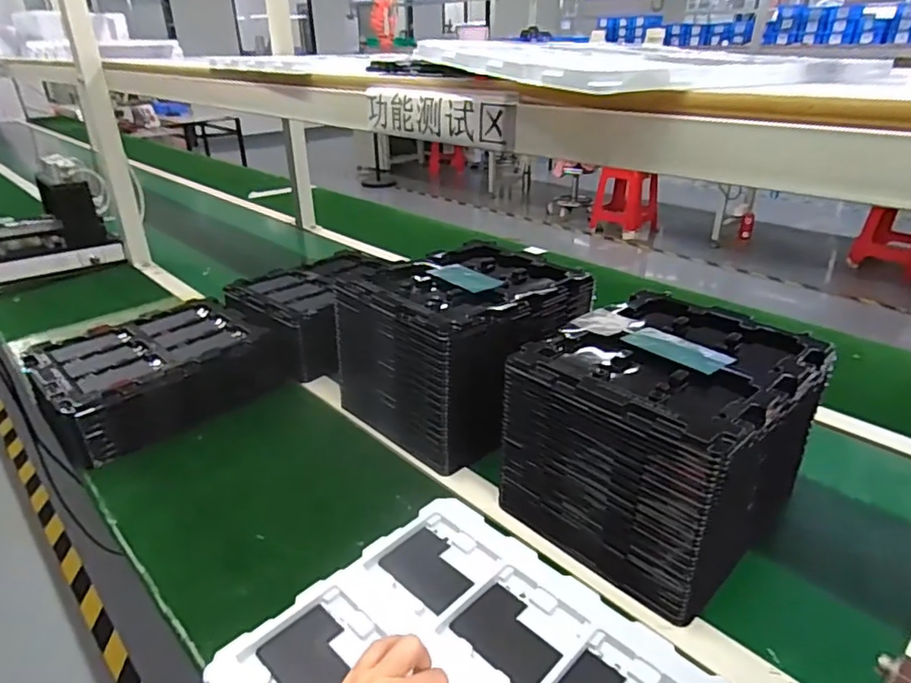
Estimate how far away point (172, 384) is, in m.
0.80
